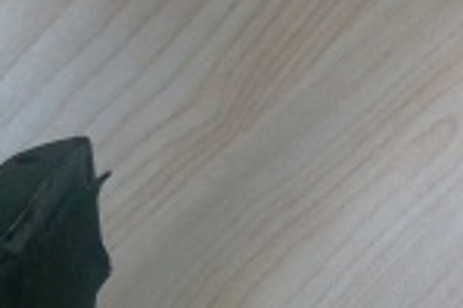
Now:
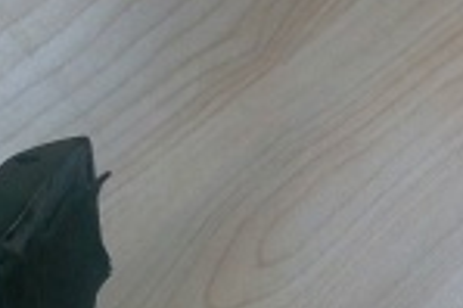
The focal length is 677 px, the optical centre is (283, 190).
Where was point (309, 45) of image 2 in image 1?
[272, 108]
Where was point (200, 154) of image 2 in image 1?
[166, 230]
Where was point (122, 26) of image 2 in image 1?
[80, 103]
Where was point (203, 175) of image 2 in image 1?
[171, 253]
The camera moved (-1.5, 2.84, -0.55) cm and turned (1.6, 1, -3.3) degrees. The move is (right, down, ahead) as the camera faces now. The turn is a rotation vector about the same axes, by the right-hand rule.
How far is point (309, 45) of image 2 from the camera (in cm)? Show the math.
In image 1: (272, 108)
Lens distortion: small
Corrected for the turn = (272, 108) rotated by (-1.6, -1, 3.3) degrees = (264, 126)
Parallax in y = 126 − 45 = 81 px
Pixels from centre = 126 − 190 = -64 px
Depth = (focal length × move down − pixels from centre × move ahead) ÷ parallax = (677 × 2.84 − (-64) × (-0.55)) ÷ 81 = (1922.68 − 35.2) ÷ 81 = 1887.48 ÷ 81 = 23.3 cm
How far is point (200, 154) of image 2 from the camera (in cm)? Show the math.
In image 1: (166, 230)
Lens distortion: small
Corrected for the turn = (166, 230) rotated by (-1.6, -1, 3.3) degrees = (151, 242)
Parallax in y = 242 − 154 = 88 px
Pixels from centre = 242 − 190 = 52 px
Depth = (focal length × move down − pixels from centre × move ahead) ÷ parallax = (677 × 2.84 − 52 × (-0.55)) ÷ 88 = (1922.68 − (-28.6)) ÷ 88 = 1951.28 ÷ 88 = 22.2 cm
